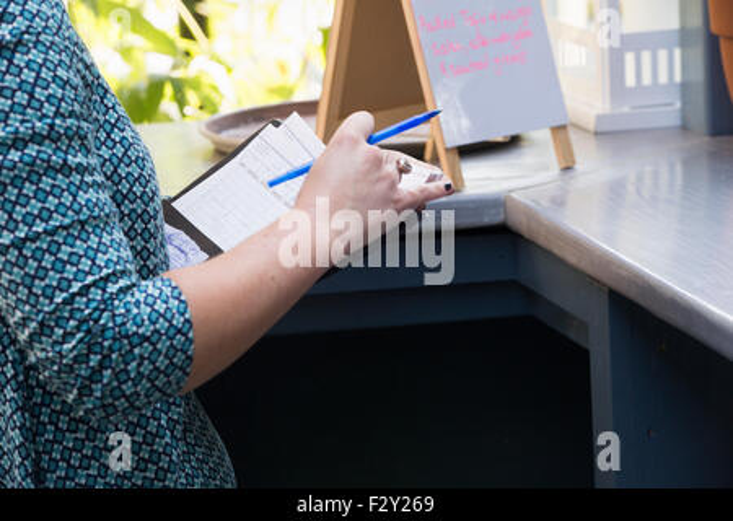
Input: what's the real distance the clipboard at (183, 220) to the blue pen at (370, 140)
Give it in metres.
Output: Somewhere around 0.18 meters.
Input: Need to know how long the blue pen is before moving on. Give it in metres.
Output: Best guess, 0.13 meters.
